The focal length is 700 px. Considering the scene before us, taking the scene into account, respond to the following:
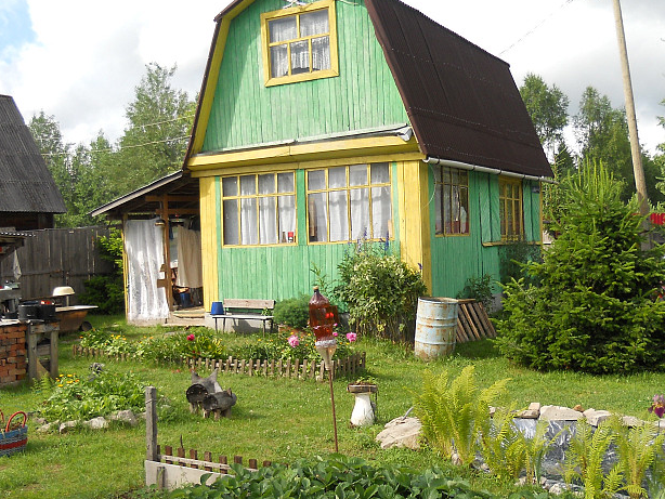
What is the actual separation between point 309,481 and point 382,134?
31.8 feet

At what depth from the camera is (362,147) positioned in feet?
44.4

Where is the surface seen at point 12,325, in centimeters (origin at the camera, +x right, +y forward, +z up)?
(-470, 1014, -111)

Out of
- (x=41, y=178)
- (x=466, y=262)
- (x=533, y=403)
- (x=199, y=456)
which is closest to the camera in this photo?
(x=199, y=456)

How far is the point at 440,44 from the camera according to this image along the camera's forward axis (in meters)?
16.3

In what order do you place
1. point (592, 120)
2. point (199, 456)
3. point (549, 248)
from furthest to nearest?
1. point (592, 120)
2. point (549, 248)
3. point (199, 456)

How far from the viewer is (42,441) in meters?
7.26

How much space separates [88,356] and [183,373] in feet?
8.38

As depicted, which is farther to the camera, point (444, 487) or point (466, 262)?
point (466, 262)

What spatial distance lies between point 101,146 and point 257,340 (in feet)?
169

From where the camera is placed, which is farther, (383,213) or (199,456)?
(383,213)

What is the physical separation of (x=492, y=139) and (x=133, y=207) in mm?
8684

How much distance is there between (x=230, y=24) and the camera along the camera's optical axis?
15420mm

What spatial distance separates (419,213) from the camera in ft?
43.0

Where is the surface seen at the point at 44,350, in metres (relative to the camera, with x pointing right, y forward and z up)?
(-4.37, 10.47, -1.53)

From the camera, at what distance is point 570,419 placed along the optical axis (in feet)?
22.0

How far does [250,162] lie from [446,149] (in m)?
4.17

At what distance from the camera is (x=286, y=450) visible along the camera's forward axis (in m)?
6.55

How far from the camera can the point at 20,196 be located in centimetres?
2401

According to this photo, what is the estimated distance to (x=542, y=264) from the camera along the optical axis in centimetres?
1011

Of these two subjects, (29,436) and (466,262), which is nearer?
(29,436)

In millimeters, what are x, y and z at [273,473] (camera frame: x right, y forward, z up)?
(-404, 4677, -1532)

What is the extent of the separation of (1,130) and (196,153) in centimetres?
1354
